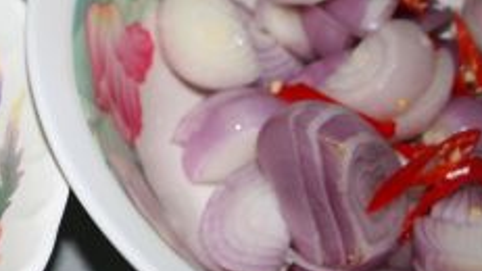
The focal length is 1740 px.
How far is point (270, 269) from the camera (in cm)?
44.7
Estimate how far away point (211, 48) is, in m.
0.47
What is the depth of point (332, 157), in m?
0.44
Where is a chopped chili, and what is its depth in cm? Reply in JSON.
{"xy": [318, 94], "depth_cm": 47.2}
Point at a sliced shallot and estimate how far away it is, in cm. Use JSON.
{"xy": [330, 186], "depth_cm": 43.7}
